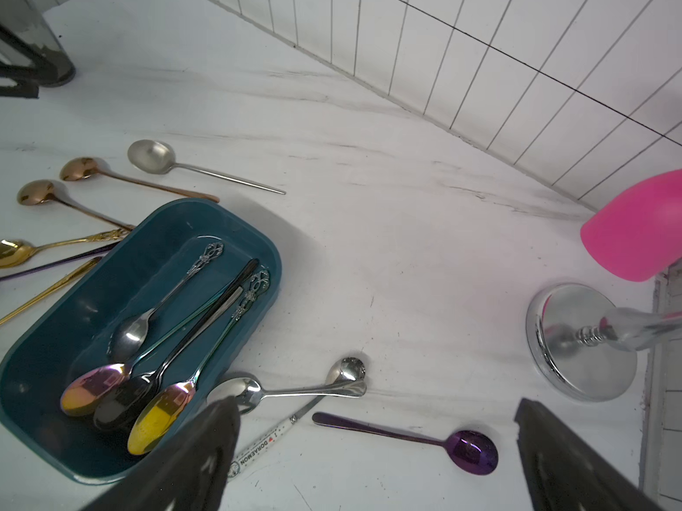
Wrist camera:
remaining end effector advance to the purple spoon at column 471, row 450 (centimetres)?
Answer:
13.4 centimetres
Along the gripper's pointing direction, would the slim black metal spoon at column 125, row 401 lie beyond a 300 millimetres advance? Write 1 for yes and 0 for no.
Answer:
0
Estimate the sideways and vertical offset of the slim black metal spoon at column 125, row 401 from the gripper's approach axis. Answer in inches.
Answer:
Left: 10.0 inches, then down: 6.7 inches
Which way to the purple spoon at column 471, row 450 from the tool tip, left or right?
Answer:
Right
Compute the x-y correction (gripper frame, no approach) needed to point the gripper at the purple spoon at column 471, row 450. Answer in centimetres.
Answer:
Right: 10.3 centimetres, then down: 23.9 centimetres
